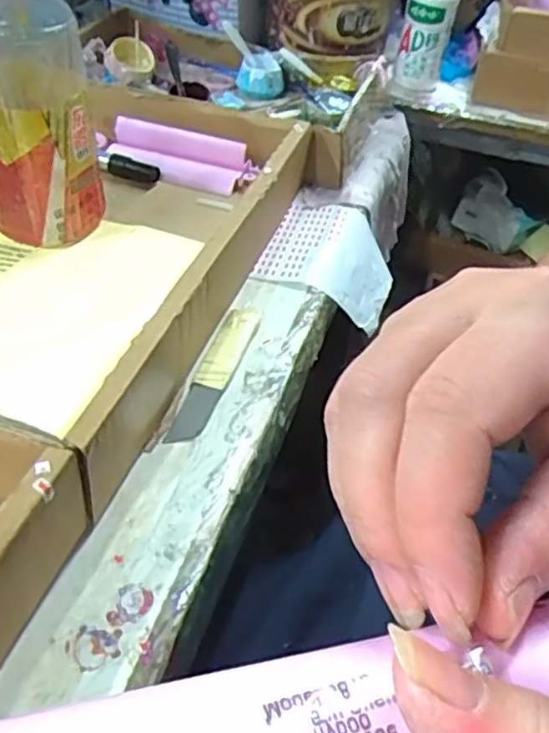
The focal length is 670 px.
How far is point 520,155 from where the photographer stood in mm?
690

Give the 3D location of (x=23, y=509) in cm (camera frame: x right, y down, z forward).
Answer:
(-9.1, 5.1, 24.8)

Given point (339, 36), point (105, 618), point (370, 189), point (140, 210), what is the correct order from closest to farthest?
1. point (105, 618)
2. point (140, 210)
3. point (370, 189)
4. point (339, 36)

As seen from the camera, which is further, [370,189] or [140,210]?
[370,189]

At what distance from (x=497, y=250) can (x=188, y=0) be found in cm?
53.6

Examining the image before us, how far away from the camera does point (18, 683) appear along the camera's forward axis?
26.2 cm

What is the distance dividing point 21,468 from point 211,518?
0.292 ft

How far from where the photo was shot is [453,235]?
98.4 cm

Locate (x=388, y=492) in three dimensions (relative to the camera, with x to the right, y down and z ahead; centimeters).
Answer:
(2.4, 2.6, 14.2)

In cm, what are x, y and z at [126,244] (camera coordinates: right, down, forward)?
(-10.1, -8.3, 45.2)

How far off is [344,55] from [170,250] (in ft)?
1.071

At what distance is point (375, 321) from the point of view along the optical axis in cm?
46.8

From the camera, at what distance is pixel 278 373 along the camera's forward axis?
1.280 feet

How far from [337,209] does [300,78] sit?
17.6 centimetres

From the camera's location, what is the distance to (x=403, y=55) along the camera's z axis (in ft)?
2.260

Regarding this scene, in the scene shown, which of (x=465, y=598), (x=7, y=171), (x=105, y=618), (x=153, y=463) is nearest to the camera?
(x=465, y=598)

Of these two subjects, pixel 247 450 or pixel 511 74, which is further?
pixel 511 74

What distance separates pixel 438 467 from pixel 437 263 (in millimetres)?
790

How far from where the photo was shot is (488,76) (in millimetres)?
669

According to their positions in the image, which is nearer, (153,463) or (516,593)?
(516,593)

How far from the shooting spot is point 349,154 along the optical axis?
0.521 metres

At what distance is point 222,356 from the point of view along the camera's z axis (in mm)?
390

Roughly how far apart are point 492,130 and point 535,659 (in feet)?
2.122
